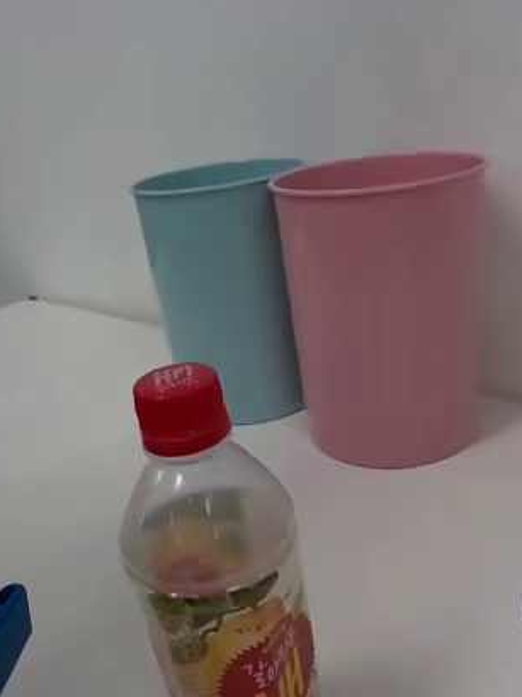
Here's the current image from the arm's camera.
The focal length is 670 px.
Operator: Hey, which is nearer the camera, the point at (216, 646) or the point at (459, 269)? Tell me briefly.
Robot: Looks like the point at (216, 646).
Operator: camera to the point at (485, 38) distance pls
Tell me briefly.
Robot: It's 0.522 m away.
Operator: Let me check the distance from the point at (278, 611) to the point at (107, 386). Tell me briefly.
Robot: The distance is about 0.552 m.
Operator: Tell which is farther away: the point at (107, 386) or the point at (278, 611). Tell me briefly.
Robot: The point at (107, 386) sits farther back.
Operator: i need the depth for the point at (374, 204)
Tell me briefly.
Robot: Roughly 0.450 m from the viewpoint.
